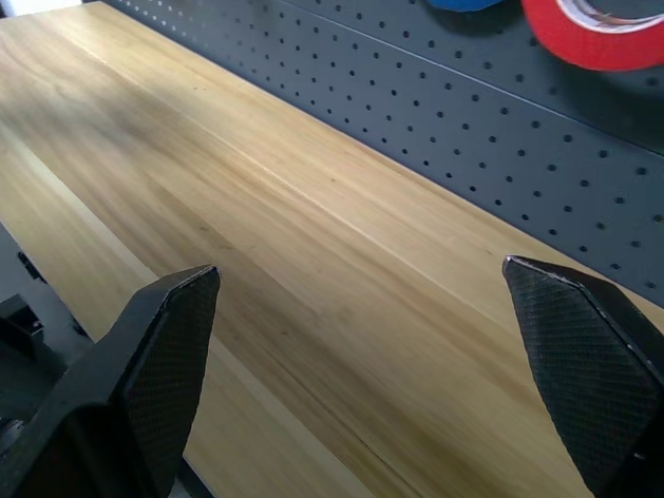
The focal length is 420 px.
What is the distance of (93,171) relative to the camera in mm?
360

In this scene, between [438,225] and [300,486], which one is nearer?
[300,486]

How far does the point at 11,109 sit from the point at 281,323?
397mm

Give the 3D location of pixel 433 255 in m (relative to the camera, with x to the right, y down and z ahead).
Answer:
(0.078, 0.005, 0.323)

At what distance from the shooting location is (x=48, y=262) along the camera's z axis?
28.5 centimetres

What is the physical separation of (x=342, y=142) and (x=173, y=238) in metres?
0.198

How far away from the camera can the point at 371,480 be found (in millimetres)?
210

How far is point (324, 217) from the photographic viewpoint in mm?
343

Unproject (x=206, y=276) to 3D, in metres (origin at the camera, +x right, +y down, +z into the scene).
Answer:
(-0.028, 0.006, 0.092)

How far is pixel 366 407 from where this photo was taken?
0.235m

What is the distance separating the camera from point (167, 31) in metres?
0.562

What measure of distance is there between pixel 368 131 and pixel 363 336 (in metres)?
0.225

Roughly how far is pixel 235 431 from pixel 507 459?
0.477 ft

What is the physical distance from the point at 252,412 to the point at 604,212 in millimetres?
278

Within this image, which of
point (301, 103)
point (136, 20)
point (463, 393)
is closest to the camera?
point (463, 393)

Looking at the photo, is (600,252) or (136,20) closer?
(600,252)

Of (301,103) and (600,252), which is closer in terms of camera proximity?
(600,252)

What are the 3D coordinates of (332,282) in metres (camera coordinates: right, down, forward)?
(0.000, 0.023, 0.295)

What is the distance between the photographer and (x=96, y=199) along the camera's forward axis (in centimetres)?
33.4

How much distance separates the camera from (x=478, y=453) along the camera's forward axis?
22.3cm

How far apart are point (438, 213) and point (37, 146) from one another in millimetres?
376

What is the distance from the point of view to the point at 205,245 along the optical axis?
30.9cm

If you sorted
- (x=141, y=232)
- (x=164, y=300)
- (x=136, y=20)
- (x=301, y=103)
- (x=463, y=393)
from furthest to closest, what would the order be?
(x=136, y=20), (x=301, y=103), (x=141, y=232), (x=463, y=393), (x=164, y=300)
